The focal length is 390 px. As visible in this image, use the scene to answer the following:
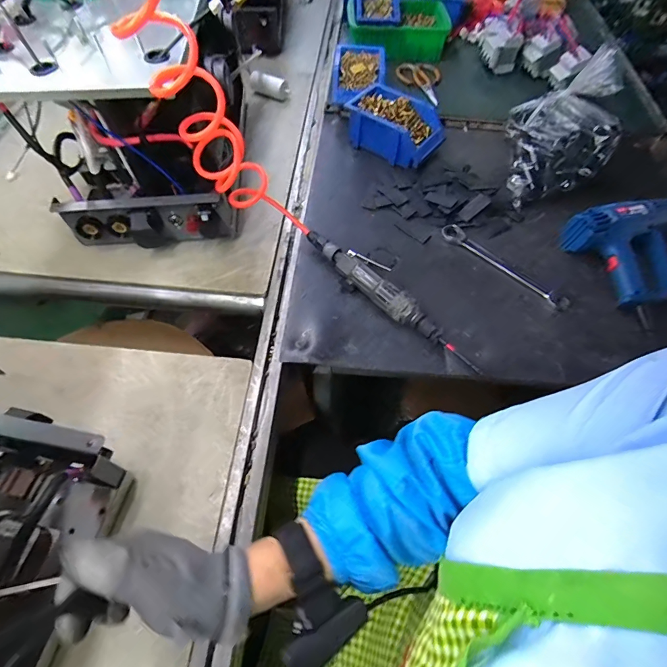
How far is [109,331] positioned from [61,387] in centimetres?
25.7

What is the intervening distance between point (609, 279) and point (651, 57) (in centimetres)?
154.8

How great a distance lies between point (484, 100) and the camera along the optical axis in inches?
37.84

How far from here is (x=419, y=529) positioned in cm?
32.4

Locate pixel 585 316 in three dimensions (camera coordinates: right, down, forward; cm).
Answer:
(39.5, -2.7, 60.5)

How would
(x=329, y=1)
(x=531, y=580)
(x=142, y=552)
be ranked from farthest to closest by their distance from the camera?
(x=329, y=1) → (x=142, y=552) → (x=531, y=580)

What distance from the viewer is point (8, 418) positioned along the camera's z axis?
15.50 inches

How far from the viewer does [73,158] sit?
59.3 centimetres

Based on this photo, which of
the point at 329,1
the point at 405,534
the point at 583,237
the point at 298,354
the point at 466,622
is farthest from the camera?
the point at 329,1

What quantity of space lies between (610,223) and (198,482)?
2.342ft

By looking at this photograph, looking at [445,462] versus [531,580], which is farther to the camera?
[445,462]

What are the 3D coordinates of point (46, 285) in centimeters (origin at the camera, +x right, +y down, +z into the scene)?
(-45.9, -7.7, 61.9)

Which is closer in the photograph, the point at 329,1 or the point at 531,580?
the point at 531,580

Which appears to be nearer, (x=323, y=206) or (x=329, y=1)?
(x=323, y=206)

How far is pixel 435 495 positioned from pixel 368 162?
0.659 metres

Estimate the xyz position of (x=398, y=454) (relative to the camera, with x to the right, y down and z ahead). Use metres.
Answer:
(0.058, 0.107, 0.345)

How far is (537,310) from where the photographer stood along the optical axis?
0.608 metres

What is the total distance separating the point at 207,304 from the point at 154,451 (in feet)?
0.793

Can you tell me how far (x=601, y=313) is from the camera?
1.985ft

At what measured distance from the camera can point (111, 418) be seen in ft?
1.634

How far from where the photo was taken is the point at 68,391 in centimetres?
51.8

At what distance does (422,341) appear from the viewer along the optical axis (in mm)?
560

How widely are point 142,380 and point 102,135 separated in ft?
1.113
